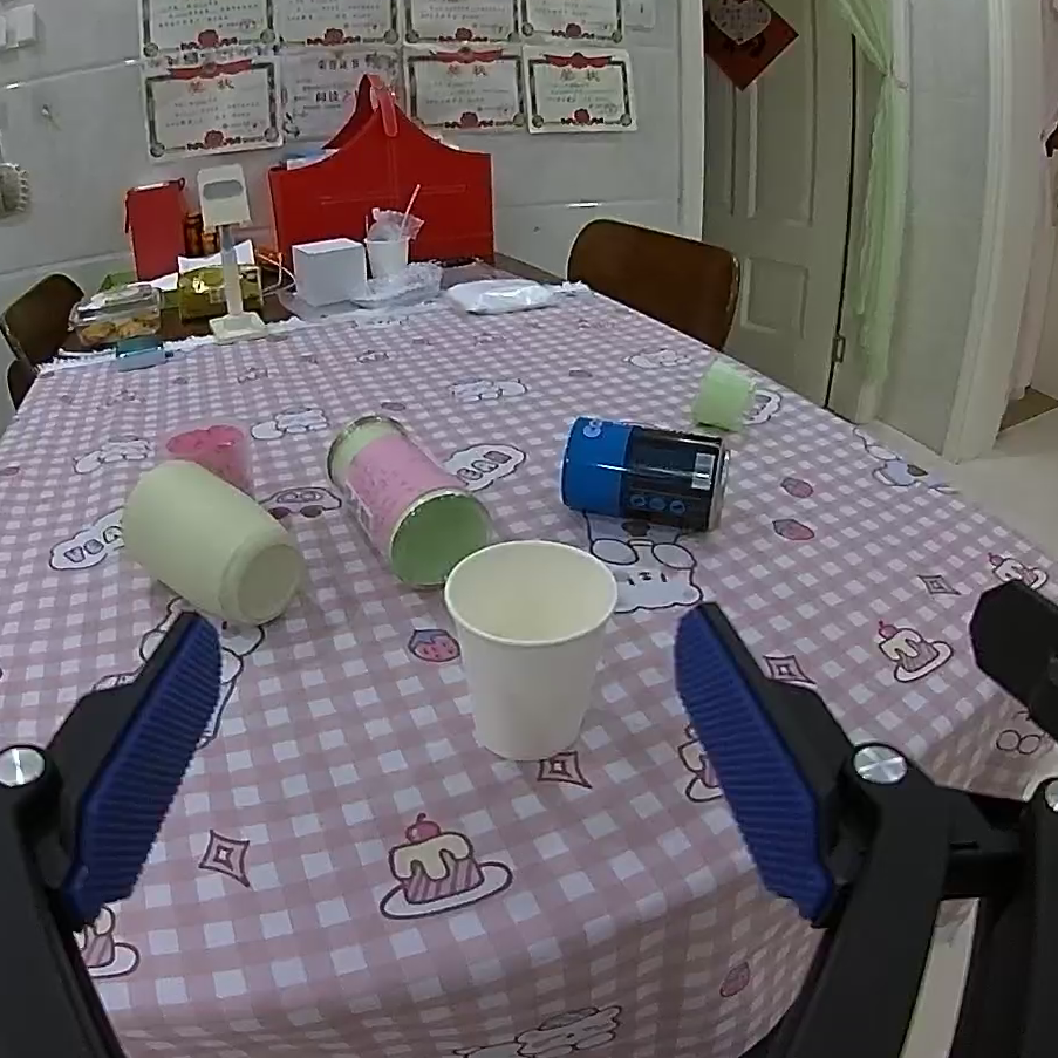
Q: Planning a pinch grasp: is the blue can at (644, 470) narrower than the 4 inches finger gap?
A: Yes
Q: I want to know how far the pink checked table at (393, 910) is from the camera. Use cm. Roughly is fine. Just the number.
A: 24
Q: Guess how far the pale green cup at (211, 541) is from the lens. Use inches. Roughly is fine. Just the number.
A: 15
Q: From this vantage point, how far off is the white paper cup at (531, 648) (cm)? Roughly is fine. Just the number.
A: 27
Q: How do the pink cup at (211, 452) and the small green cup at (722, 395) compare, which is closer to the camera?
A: pink cup
